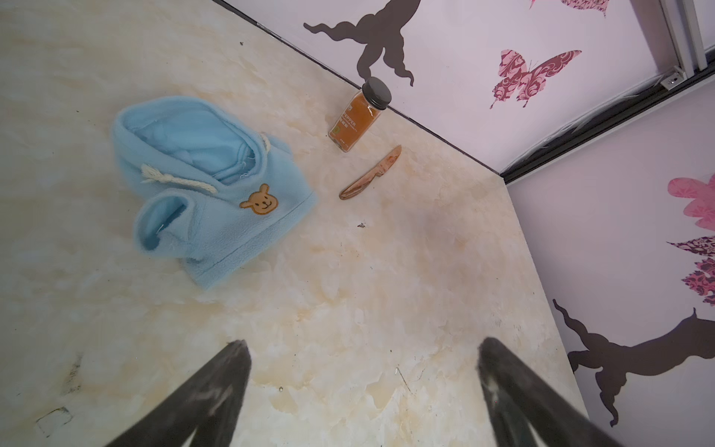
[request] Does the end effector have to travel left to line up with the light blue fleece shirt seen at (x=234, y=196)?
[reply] Yes
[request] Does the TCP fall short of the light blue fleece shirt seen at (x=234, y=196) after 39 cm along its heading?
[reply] No
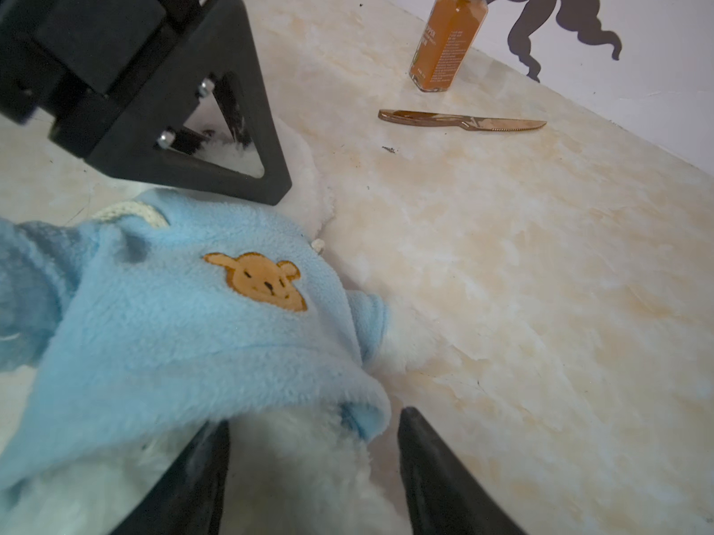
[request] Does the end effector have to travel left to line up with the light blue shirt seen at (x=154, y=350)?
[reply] Yes
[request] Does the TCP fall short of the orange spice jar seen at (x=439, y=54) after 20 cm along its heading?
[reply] Yes
